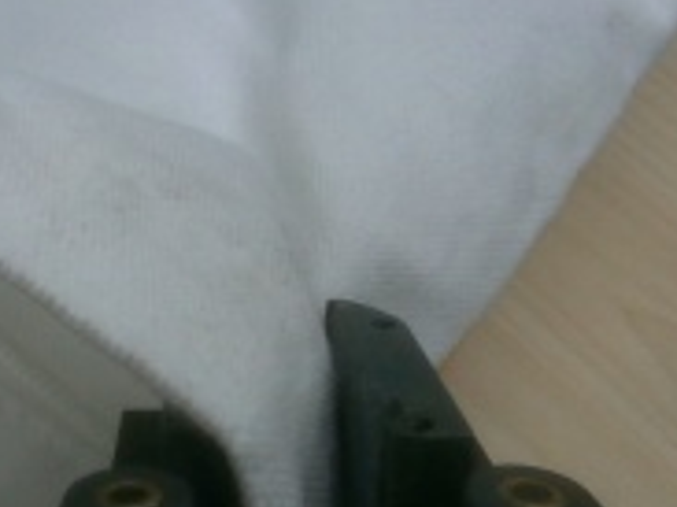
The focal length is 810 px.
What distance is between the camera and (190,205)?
10.5cm

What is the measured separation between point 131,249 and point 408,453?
0.130 ft

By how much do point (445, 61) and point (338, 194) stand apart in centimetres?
4.6

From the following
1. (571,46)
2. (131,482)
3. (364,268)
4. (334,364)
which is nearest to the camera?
(131,482)

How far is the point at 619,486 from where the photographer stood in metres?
0.18

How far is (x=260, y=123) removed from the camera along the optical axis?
173mm

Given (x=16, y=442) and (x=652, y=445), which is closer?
(x=16, y=442)

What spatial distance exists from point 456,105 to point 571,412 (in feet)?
0.24

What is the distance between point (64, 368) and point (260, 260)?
3.6 cm

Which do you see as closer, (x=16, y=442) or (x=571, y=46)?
(x=16, y=442)

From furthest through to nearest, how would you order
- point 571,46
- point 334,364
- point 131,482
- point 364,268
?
point 571,46
point 364,268
point 334,364
point 131,482

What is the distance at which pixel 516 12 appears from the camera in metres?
0.21

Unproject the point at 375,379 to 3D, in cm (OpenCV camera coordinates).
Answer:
(0.3, 1.3, 8.4)

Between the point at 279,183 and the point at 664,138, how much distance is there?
0.14 m

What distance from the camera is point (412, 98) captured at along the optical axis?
183 mm

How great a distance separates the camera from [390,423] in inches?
2.95

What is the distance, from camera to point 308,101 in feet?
0.58

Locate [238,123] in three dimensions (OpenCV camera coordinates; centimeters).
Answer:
(-2.2, -2.7, 17.1)

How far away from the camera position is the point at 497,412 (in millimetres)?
177

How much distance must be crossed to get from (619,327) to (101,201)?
5.82 inches

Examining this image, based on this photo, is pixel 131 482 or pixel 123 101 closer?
pixel 131 482

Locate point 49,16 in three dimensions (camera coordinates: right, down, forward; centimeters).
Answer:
(-6.3, -5.2, 17.2)

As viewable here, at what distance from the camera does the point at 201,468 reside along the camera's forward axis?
0.08m
